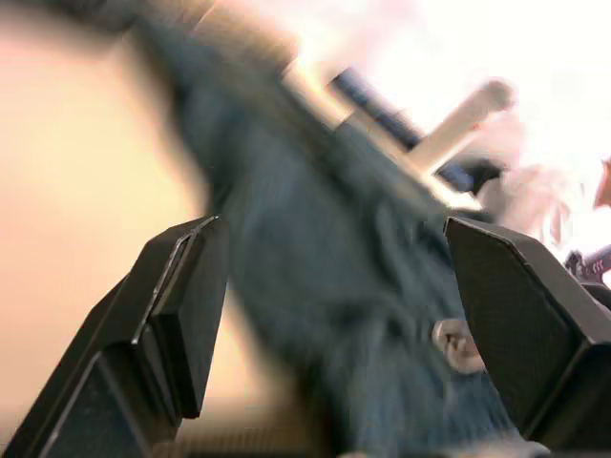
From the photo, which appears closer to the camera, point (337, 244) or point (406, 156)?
point (337, 244)

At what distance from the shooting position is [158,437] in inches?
2.64

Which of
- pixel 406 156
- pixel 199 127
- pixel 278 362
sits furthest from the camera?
pixel 406 156

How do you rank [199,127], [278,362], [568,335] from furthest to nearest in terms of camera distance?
[199,127] → [278,362] → [568,335]

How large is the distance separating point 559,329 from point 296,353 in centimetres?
15.9

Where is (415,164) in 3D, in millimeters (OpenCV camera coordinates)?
(210, -119, 705)

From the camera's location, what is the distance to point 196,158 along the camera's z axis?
259 millimetres

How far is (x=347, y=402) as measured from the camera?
19.8cm

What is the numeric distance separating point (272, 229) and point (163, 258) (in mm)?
185

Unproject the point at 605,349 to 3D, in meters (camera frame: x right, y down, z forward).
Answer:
(0.046, 0.019, 0.056)

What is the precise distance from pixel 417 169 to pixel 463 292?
64.0cm

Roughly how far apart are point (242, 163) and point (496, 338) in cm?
23.3

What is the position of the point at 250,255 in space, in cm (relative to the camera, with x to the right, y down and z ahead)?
(-3.3, 1.7, 22.8)

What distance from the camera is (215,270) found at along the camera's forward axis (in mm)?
85

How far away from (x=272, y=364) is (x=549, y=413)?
14.5cm

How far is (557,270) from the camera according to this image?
0.07m

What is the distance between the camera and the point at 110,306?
6.2 centimetres

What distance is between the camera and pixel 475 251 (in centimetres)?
8.8

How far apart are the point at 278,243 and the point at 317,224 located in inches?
2.22

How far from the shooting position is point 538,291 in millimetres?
66

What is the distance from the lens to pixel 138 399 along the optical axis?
0.06 meters

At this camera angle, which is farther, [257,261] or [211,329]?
[257,261]

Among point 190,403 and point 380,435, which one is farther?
point 380,435
